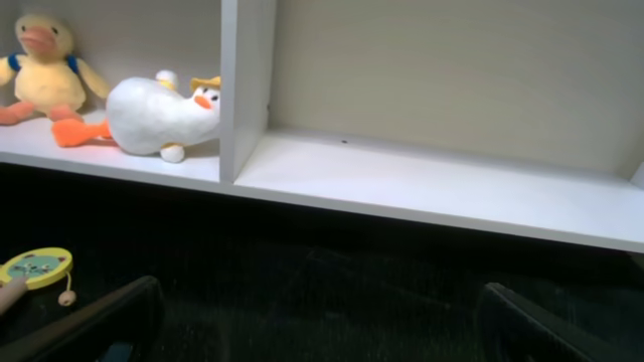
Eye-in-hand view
With the gripper as reference, the yellow plush duck located at (43, 65) sits to the left.
To reach the white plush duck located at (156, 115), the hand has to go left.
